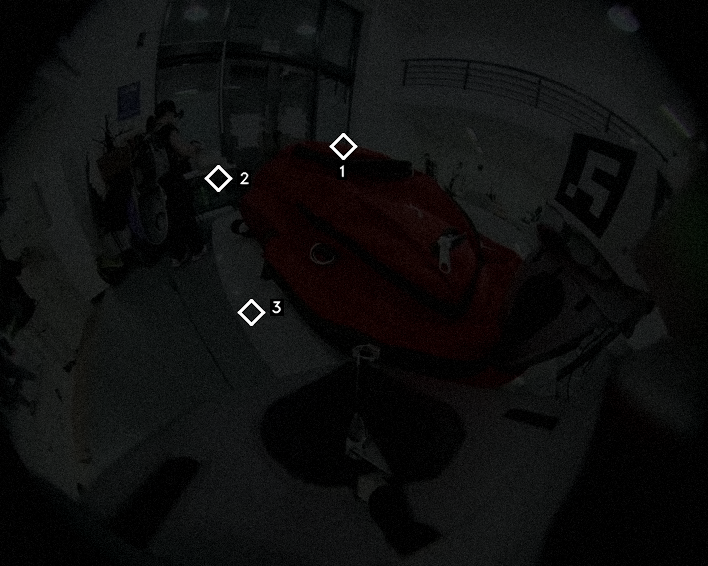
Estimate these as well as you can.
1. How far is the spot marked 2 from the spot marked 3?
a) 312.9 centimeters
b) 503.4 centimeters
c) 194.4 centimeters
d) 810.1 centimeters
c
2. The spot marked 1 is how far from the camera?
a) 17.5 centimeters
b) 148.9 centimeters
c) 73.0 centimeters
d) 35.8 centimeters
a
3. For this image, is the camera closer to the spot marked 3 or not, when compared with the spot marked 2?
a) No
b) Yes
b
